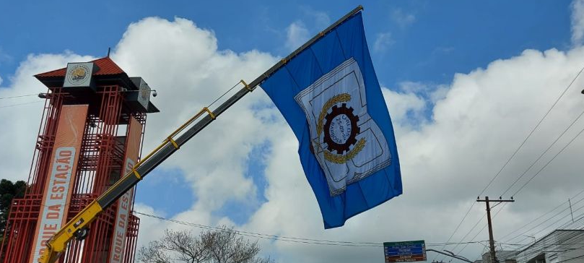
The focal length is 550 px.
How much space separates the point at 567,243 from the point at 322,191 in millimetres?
50332

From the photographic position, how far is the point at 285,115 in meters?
18.2

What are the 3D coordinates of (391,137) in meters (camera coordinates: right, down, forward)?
(3.15, 0.19, 17.48)

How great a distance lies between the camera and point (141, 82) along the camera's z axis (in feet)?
130

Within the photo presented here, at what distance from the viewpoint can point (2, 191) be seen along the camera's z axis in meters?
54.1

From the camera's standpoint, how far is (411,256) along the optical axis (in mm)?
55024

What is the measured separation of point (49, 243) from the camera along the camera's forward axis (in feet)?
64.9

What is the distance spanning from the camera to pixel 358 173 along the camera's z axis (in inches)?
687

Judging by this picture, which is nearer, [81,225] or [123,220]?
[81,225]

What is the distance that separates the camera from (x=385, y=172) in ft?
56.5

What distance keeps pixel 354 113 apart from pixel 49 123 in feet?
87.5

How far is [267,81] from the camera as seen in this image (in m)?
18.7

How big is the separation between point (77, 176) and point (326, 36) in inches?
913

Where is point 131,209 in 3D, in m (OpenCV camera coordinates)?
(-11.12, 5.43, 38.57)

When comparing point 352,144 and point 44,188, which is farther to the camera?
point 44,188

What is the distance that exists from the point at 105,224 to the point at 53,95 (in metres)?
10.0

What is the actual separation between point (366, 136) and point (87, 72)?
85.1 ft

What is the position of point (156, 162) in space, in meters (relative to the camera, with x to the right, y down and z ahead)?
(-4.85, 1.10, 19.86)

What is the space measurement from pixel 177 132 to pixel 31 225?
809 inches

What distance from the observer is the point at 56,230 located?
1314 inches
